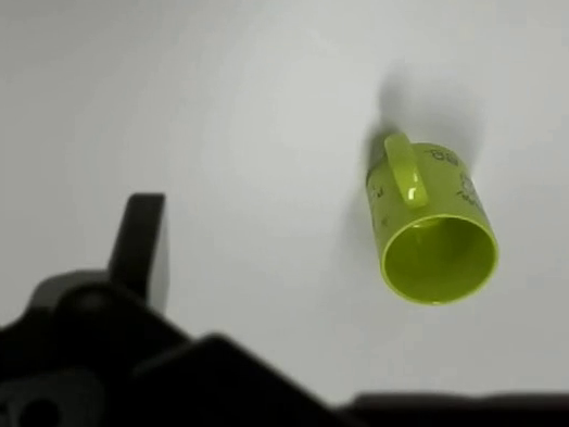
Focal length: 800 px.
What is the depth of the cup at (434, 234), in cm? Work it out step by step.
Physical size ≈ 12.3 cm
Edges: (418, 143), (447, 302)
Size in pixels = √((447 − 418)² + (302 − 143)²) = 162 px
Depth = focal length × physical size / size in pixels = 800 × 12.3 / 162 = 60.7 cm
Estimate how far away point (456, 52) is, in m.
0.596
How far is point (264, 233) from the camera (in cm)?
68.9
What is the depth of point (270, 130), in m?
0.635
